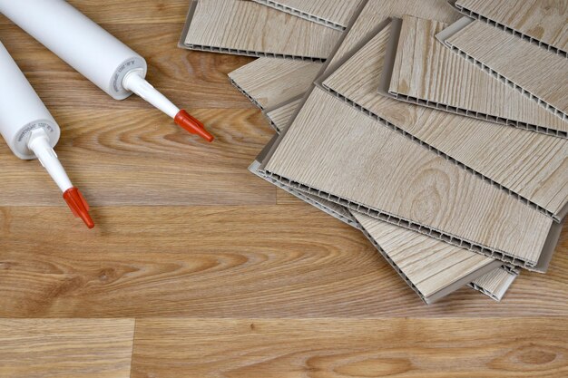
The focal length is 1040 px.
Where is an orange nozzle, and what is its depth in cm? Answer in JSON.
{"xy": [78, 206], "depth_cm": 92.4}
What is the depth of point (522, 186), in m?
0.901
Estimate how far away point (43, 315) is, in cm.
89.2
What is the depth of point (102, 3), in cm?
113.3
